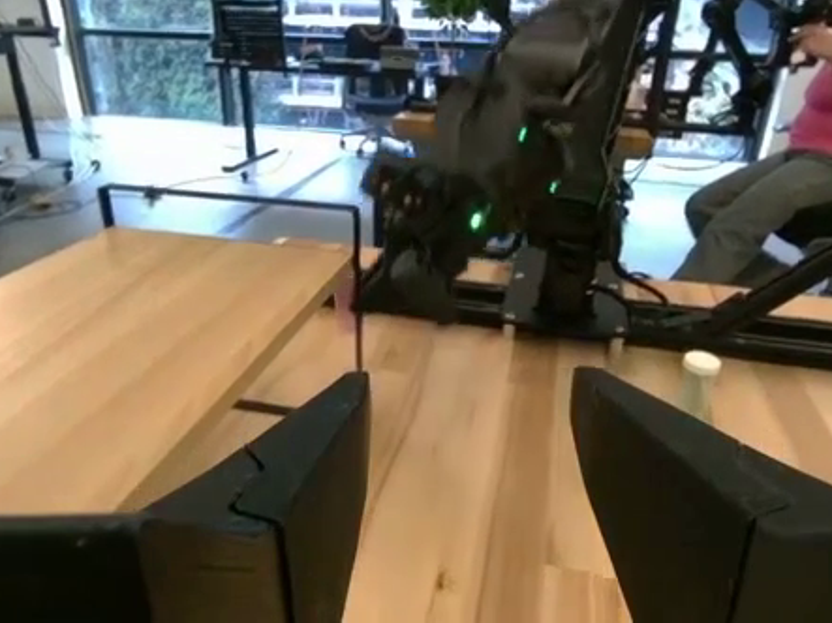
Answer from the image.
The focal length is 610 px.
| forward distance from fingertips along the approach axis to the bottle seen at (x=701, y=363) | 0.334 m |
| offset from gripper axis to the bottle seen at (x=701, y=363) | right 0.215 m; down 0.161 m |
